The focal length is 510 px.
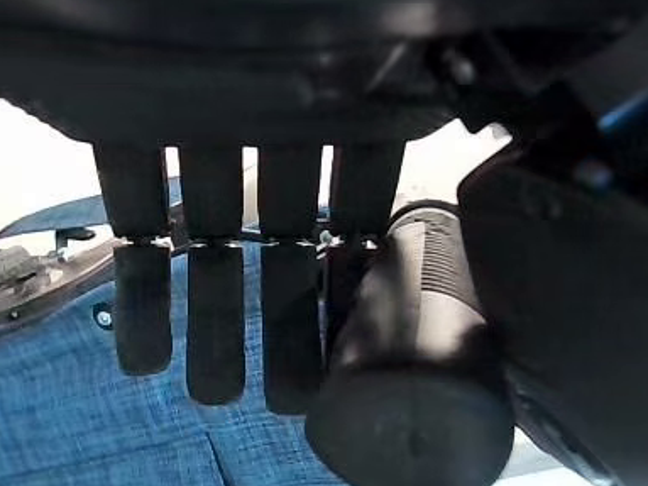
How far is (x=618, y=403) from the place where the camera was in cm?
6.1

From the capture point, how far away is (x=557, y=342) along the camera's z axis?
0.064 metres

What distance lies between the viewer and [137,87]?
64 mm

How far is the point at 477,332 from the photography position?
0.075m

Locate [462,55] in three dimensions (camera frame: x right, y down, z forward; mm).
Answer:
(15, -20, 61)

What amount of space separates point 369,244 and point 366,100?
0.159 feet

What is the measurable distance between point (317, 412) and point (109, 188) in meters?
0.066

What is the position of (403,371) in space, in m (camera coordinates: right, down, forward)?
(0.011, 0.017, 0.069)

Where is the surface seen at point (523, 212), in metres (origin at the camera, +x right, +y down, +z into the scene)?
(0.021, -0.003, 0.059)

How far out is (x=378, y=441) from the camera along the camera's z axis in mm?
70

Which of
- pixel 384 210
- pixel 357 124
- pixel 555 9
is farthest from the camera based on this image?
pixel 384 210

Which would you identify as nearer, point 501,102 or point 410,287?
point 501,102

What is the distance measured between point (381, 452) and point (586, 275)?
0.035m

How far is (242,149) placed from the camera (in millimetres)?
96

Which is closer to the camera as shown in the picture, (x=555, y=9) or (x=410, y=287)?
(x=555, y=9)

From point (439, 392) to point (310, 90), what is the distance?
41 millimetres

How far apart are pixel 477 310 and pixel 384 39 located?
39 millimetres

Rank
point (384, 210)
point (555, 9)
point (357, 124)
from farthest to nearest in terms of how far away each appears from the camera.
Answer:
point (384, 210), point (357, 124), point (555, 9)

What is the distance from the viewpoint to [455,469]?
0.069 m

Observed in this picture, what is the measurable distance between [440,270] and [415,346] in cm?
2.1

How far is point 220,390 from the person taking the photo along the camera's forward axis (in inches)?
4.52

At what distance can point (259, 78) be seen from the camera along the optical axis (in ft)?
0.202

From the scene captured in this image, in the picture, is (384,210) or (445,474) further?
(384,210)
